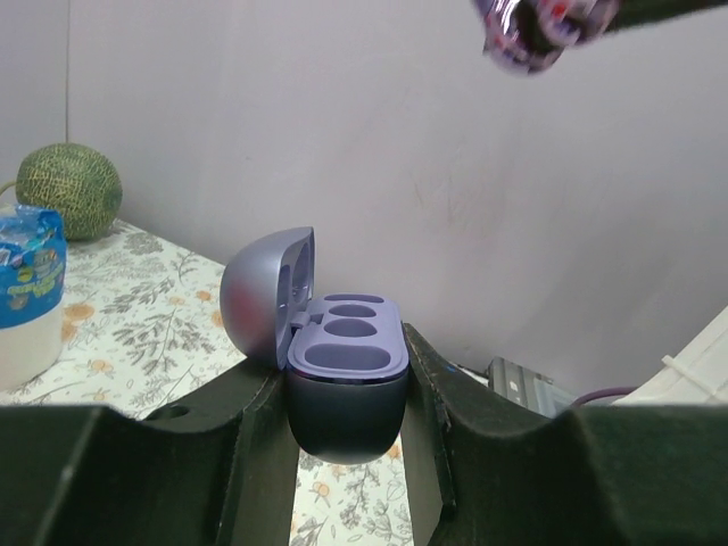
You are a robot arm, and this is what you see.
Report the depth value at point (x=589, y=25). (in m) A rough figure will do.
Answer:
The depth is 0.08m.
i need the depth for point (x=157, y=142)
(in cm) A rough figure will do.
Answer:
Estimated at 66cm.
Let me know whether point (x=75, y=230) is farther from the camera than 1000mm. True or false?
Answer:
False.
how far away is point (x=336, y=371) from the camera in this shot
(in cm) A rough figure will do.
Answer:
Roughly 9cm.
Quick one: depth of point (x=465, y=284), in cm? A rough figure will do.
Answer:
About 63cm from the camera.
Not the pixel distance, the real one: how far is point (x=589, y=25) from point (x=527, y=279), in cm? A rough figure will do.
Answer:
Around 56cm, point to point.
